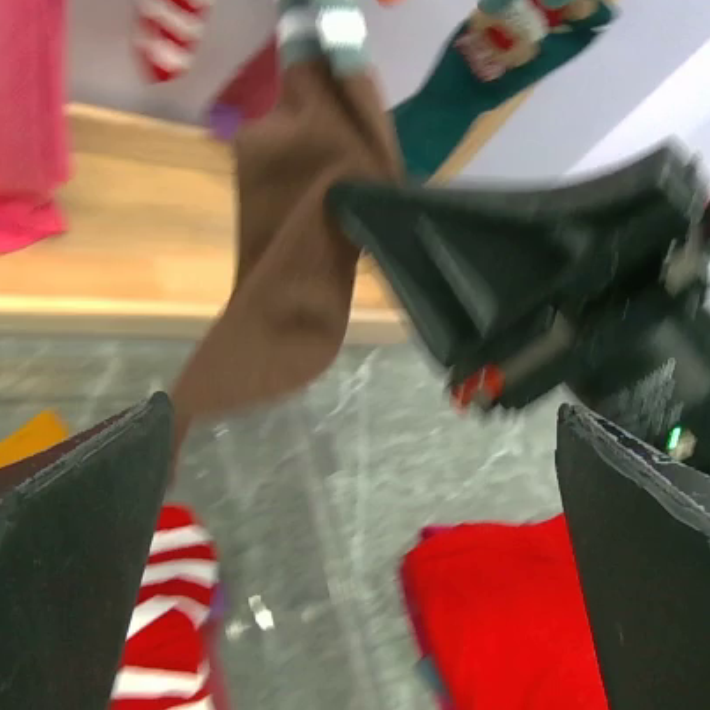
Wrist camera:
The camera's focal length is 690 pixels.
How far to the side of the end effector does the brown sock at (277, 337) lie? Roughly 4.0 centimetres left.
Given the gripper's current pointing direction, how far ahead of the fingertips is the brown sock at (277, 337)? Around 9.2 centimetres to go.
